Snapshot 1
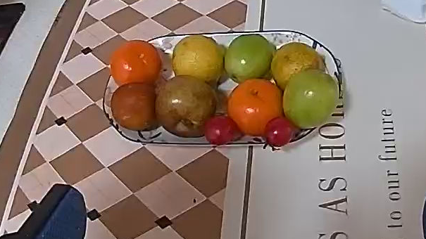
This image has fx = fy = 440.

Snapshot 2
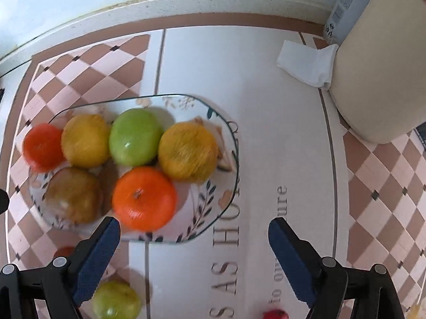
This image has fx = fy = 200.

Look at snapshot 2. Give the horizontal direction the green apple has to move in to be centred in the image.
Right
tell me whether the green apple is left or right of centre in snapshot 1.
Right
